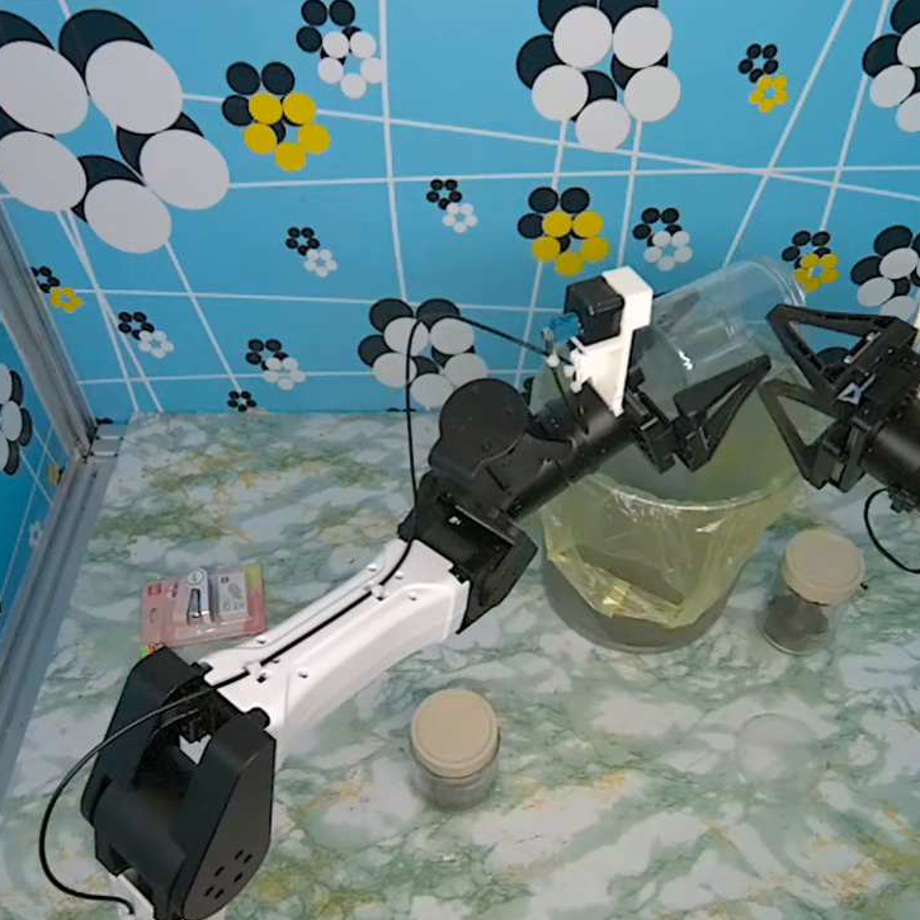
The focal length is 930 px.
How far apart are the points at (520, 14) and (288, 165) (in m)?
0.28
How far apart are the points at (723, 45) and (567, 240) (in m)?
0.25
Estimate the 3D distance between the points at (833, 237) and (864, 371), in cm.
56.4
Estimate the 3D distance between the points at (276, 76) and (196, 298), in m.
0.30
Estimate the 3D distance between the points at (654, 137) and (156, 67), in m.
0.50
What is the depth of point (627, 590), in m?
0.89
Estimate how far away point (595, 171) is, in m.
0.99
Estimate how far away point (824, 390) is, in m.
0.57
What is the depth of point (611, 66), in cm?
91.1
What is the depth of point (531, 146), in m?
0.97
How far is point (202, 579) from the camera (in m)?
1.05
